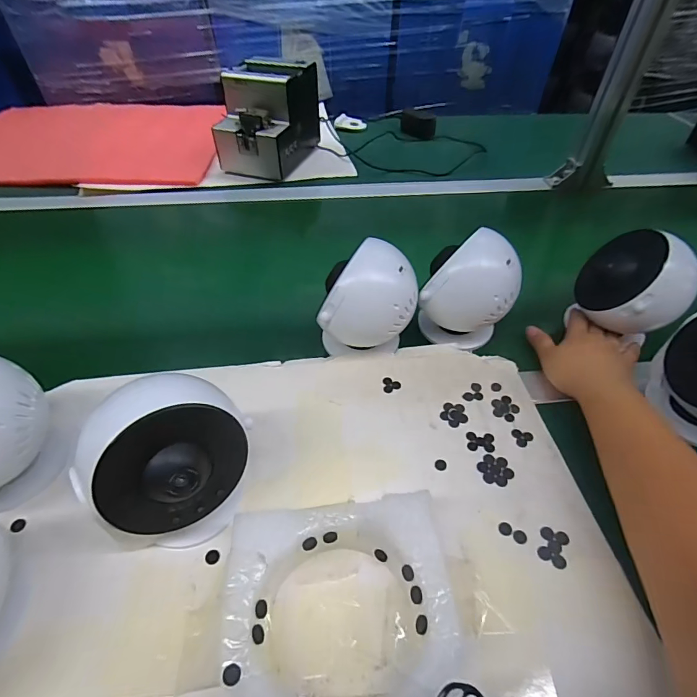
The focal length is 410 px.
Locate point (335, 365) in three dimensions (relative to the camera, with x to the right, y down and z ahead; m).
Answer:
(-0.014, 0.018, 0.437)

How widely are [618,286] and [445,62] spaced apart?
0.854 metres

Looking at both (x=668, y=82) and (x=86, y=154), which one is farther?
(x=668, y=82)

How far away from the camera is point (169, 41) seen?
908mm

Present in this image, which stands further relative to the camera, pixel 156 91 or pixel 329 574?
pixel 156 91

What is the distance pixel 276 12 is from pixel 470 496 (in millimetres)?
1062

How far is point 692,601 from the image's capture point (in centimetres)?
25.2

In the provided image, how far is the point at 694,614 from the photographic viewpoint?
0.819 feet

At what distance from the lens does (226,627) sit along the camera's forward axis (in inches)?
9.85

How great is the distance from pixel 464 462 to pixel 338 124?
0.828m

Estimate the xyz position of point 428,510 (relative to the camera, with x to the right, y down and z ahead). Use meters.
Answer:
(0.059, 0.119, 0.303)

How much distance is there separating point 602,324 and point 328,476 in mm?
334

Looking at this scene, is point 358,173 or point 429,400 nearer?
point 429,400

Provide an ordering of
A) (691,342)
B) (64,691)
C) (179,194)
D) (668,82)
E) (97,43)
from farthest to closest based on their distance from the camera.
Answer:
(668,82), (97,43), (179,194), (691,342), (64,691)

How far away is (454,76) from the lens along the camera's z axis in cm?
102.7

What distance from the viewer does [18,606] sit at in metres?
0.284

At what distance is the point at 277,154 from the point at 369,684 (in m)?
0.711

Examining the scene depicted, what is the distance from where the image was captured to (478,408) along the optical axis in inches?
15.95

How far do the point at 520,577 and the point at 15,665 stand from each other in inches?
13.62

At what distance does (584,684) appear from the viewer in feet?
0.851

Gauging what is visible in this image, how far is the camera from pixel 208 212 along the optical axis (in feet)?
3.686

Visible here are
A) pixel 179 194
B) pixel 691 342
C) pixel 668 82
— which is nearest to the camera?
pixel 691 342

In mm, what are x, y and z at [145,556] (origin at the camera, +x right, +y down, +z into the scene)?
(-149, 153, 303)
